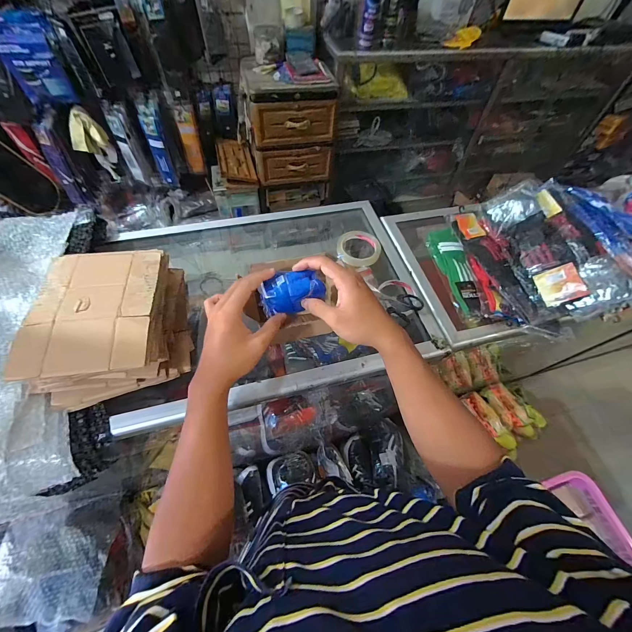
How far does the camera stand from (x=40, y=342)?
0.376 m

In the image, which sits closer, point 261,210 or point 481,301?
point 481,301

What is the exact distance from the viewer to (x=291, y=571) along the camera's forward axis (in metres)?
0.267

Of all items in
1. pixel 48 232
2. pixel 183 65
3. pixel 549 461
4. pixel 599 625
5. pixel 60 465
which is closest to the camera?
pixel 599 625

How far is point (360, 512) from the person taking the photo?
14.32 inches

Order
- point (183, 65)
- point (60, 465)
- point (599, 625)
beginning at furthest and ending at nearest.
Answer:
point (183, 65) → point (60, 465) → point (599, 625)

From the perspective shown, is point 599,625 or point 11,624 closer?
point 599,625

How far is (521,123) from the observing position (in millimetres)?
1846

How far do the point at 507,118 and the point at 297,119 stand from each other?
1407mm

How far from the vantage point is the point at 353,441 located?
1.167m

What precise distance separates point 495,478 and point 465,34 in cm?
204.0

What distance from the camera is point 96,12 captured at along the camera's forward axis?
3.855 ft

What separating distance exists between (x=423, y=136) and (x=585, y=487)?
1.917 m

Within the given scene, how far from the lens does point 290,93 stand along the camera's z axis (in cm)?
127.3

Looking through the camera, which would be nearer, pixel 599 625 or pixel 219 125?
pixel 599 625

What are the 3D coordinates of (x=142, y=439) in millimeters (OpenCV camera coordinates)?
(-586, 417, 976)

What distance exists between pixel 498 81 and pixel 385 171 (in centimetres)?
73.6

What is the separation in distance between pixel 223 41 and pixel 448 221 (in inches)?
59.09

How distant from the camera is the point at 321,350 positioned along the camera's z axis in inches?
22.65

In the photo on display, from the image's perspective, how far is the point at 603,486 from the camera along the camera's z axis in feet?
4.806

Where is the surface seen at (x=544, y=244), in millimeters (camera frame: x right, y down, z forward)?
(454, -143, 574)

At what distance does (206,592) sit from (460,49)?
7.119 feet

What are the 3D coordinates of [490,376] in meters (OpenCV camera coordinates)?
(0.816, 0.283, 1.347)
